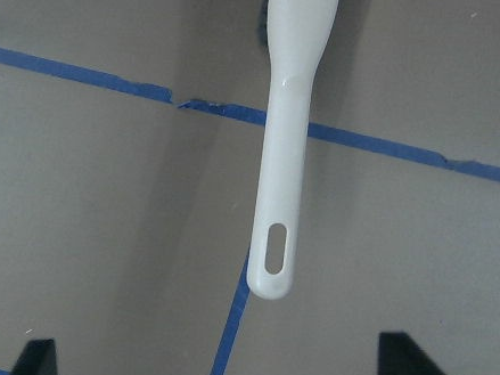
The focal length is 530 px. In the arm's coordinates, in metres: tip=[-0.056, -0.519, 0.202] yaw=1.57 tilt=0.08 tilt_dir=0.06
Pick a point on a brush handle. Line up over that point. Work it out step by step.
Brush handle: at (292, 109)
Where the gripper would land: (192, 186)
Offset right in the picture ≈ 0.053 m
Offset up in the picture ≈ 0.058 m
Picture right, in the arm's axes = (cos(yaw), sin(yaw)) = (cos(1.57), sin(1.57)) = (0.001, 1.000)
Picture up, in the arm's axes = (-sin(yaw), cos(yaw)) = (-1.000, 0.001)
Move = offset right * picture right + offset up * picture up = 0.053 * (0.001, 1.000) + 0.058 * (-1.000, 0.001) = (-0.058, 0.053) m
Target = tip + move = (-0.056, -0.519) + (-0.058, 0.053) = (-0.114, -0.466) m
Length of the move = sqrt((-0.058)^2 + 0.053^2) = 0.079 m
Lined up before the move (within 0.02 m)? 0.079 >= 0.02, so no
